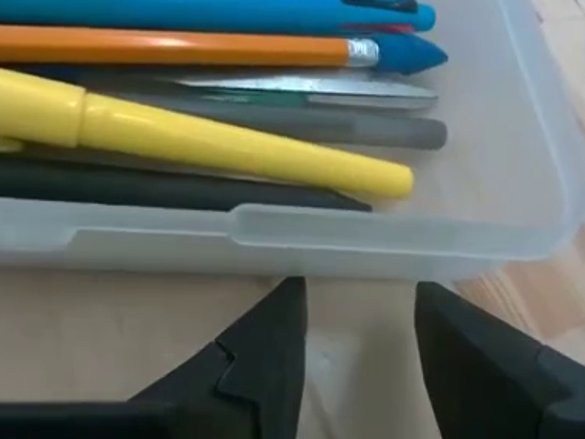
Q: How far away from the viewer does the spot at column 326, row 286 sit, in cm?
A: About 11.6 centimeters.
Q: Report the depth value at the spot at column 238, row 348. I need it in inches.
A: About 2.9 inches.
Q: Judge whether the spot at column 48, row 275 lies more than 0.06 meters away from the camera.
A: Yes.
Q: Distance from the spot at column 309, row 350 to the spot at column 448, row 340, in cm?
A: About 3.3 centimeters.
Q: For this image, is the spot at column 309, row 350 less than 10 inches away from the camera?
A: Yes.
